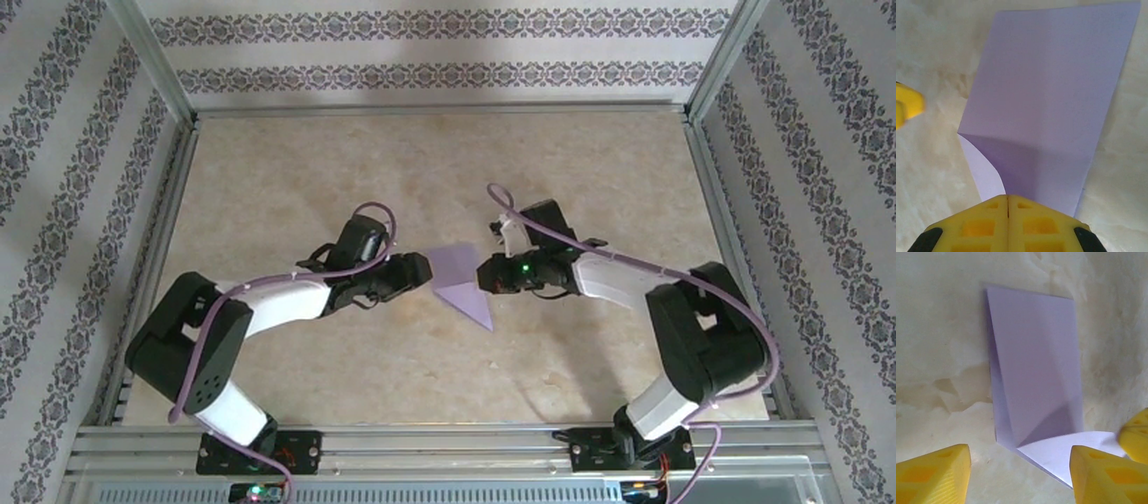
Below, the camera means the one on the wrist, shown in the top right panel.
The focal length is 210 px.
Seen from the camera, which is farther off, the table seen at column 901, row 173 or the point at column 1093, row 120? table seen at column 901, row 173
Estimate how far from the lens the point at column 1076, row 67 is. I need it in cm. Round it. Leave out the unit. 13
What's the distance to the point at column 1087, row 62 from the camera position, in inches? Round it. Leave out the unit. 5
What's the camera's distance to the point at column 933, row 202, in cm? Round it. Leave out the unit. 21
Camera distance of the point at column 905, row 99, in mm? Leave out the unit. 162
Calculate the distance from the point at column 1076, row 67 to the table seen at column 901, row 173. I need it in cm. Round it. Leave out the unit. 24
